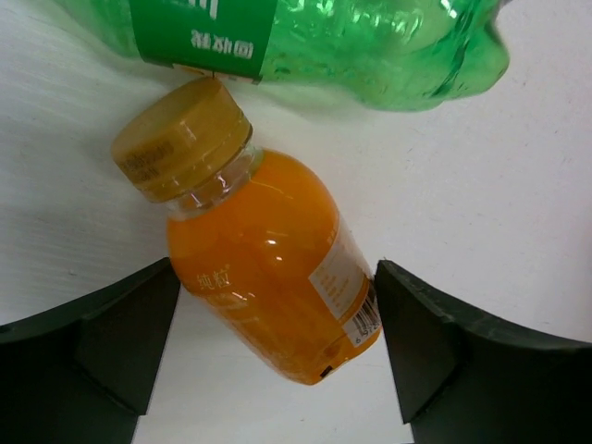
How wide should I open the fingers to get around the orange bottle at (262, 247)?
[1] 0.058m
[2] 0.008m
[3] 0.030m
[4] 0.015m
1
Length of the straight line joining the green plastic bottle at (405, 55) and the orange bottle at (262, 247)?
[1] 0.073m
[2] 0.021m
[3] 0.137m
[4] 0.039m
1
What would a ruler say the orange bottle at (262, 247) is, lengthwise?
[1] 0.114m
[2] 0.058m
1
